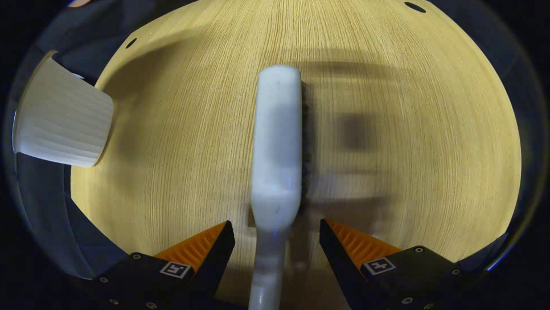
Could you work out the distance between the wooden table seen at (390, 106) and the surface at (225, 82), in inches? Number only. 7.0
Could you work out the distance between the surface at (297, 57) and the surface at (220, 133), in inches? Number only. 5.0
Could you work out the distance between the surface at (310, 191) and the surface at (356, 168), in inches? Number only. 1.8
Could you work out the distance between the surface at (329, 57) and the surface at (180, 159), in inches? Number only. 8.1
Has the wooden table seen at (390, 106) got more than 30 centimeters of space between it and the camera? no
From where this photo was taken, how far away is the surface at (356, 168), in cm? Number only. 14.8
